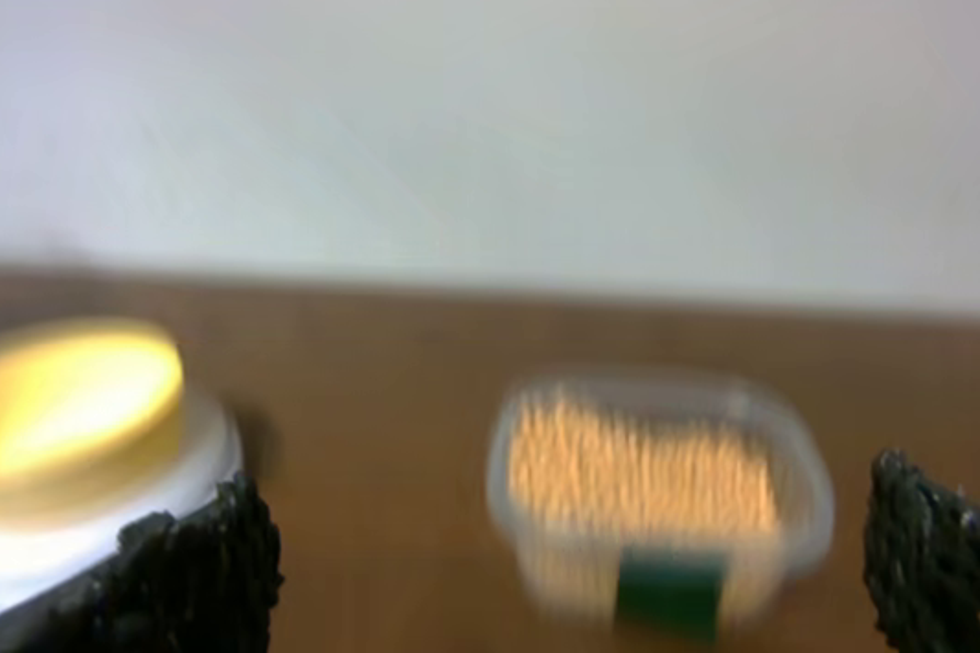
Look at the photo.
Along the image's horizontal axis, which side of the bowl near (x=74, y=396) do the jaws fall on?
right
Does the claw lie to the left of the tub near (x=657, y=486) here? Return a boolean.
true
